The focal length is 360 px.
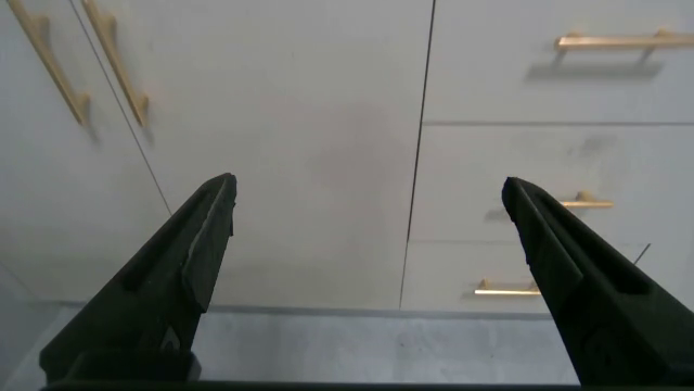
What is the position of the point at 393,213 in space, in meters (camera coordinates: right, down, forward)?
(0.074, 0.030, 0.568)

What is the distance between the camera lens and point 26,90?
464mm

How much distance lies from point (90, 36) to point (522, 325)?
923 millimetres

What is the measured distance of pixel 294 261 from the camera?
662mm

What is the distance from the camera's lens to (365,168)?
1.680 ft

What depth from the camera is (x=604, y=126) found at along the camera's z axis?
460mm

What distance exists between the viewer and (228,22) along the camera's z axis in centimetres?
39.1

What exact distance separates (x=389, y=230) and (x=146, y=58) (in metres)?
0.42

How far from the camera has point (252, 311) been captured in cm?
84.2

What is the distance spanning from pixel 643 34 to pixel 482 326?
62.7cm

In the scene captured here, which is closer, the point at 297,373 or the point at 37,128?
the point at 37,128

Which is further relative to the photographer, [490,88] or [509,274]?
[509,274]

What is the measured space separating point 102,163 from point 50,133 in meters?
0.07

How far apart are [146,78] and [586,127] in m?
0.56

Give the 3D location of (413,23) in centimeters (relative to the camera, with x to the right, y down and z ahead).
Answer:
(7.2, -18.4, 38.3)

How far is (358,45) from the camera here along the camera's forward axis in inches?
15.75

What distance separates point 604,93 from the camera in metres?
0.43

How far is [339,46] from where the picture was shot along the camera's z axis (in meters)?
0.40

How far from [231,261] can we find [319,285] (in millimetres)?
175

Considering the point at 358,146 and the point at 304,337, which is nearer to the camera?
the point at 358,146

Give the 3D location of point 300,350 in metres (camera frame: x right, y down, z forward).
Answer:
(-0.099, 0.340, 0.779)
